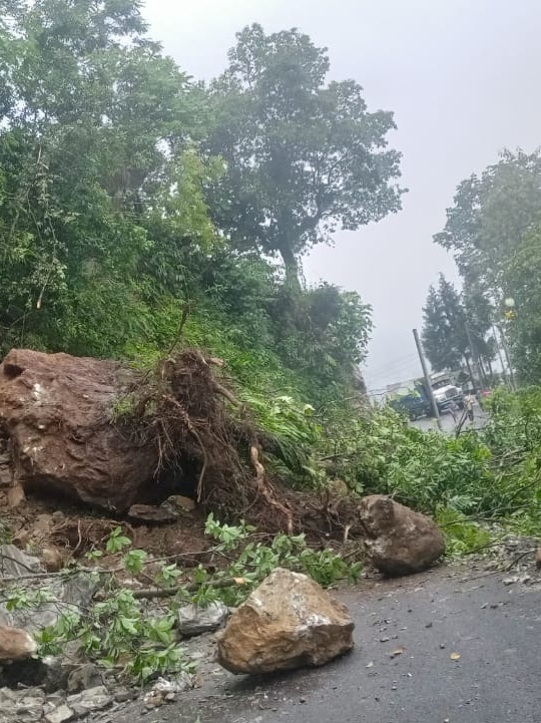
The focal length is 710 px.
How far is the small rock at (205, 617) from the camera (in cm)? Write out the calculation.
Endpoints: (175, 623), (229, 610)
Real size: about 37.4 cm
Size in the image = sqrt((229 - 175)^2 + (623 - 610)^2) = 56 px
Depth = focal length * real size / size in the image = 710 * 37.4 / 56 = 474.2 cm
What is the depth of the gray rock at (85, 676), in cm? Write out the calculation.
Endpoints: (66, 686), (103, 675)
Real size: about 20.5 cm
Size in the image = sqrt((103 - 66)^2 + (686 - 675)^2) = 39 px
Depth = focal length * real size / size in the image = 710 * 20.5 / 39 = 373.2 cm
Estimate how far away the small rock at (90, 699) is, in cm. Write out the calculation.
Endpoints: (69, 707), (112, 694)
Real size: about 22.8 cm
Size in the image = sqrt((112 - 69)^2 + (707 - 694)^2) = 45 px
Depth = focal length * real size / size in the image = 710 * 22.8 / 45 = 359.7 cm
